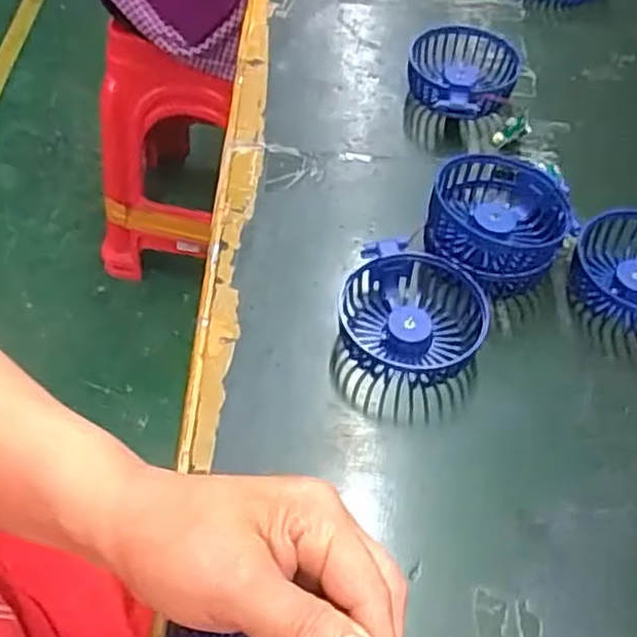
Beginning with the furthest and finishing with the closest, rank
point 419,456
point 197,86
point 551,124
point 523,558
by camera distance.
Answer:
point 197,86
point 551,124
point 419,456
point 523,558

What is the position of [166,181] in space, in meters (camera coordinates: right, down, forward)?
(-0.321, -0.287, 1.561)

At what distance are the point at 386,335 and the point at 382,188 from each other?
0.449 ft

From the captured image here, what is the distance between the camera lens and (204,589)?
24.2cm

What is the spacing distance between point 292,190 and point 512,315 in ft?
0.60

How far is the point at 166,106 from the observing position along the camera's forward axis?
1121 millimetres

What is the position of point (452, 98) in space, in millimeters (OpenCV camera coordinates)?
(103, -167, 565)

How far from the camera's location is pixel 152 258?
1.40m

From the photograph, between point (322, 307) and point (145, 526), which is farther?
point (322, 307)

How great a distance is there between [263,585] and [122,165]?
105.7 cm

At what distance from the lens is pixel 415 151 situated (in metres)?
0.57

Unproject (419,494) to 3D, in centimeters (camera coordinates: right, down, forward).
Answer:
(5.6, 9.8, 39.3)

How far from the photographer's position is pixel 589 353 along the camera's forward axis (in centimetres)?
44.8

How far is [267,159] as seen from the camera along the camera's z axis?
0.55 metres

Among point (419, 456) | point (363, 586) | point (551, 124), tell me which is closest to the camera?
point (363, 586)

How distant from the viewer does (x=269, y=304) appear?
18.35 inches

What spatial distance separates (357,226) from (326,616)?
311 mm

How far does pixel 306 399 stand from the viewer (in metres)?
0.43

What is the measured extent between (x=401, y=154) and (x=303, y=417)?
0.805ft

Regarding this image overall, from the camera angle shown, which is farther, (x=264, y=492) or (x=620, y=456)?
(x=620, y=456)

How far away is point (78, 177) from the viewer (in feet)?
4.92

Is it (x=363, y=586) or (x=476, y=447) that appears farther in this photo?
(x=476, y=447)

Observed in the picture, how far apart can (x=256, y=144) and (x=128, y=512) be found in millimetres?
357
